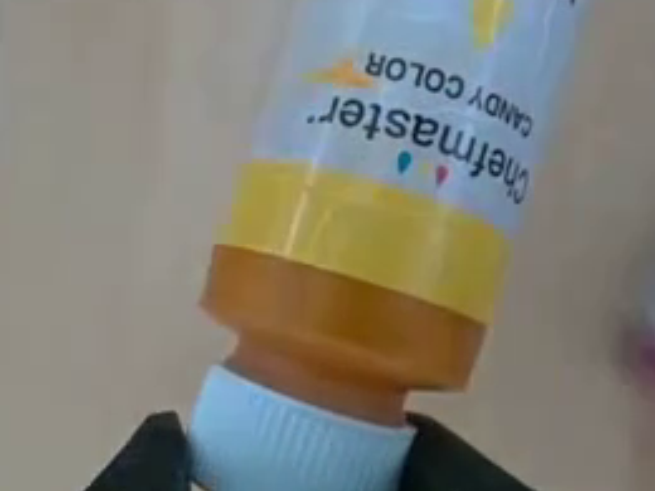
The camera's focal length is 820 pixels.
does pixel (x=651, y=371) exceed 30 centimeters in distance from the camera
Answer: No.
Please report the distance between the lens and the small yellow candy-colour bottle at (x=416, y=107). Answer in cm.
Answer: Roughly 9.3 centimeters.
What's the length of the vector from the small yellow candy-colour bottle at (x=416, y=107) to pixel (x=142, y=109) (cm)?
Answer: Roughly 13.4 centimeters.
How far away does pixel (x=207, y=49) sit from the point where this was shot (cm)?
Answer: Roughly 21.3 centimeters.
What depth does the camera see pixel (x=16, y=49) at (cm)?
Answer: Roughly 21.0 centimeters.
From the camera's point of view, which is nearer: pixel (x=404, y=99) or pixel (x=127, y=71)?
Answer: Pixel (x=404, y=99).
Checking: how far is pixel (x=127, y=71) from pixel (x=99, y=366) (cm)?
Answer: Roughly 7.8 centimeters.
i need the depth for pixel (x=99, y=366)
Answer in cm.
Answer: Roughly 20.9 centimeters.
